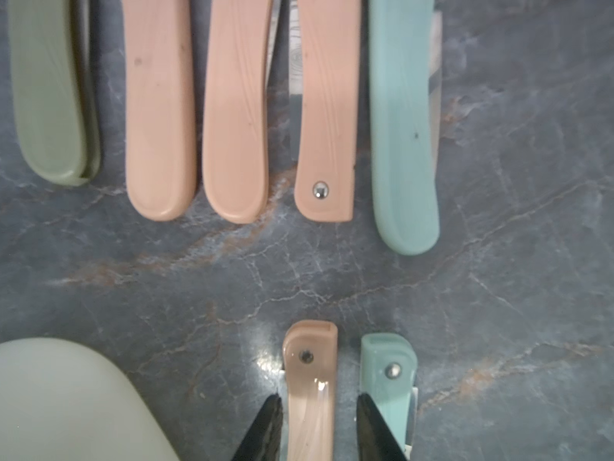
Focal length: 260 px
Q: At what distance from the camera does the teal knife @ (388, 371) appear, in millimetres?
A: 101 mm
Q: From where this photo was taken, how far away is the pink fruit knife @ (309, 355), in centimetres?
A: 10.3 cm
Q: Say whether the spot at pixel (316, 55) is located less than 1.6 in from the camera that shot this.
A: No
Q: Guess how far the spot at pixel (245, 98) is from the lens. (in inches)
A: 3.5 in
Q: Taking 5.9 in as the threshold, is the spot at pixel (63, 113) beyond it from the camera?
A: No
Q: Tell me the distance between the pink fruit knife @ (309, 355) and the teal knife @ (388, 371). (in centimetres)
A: 3.2 cm
